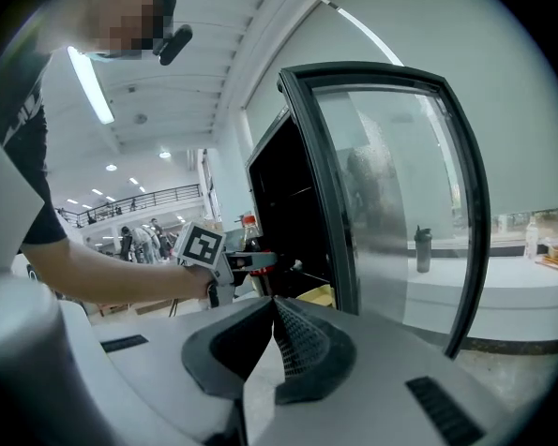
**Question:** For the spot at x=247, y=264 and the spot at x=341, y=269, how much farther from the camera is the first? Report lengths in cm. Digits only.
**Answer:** 7.2

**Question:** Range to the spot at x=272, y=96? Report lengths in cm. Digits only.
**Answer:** 131.3

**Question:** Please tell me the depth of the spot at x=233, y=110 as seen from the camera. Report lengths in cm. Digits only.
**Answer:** 180.9

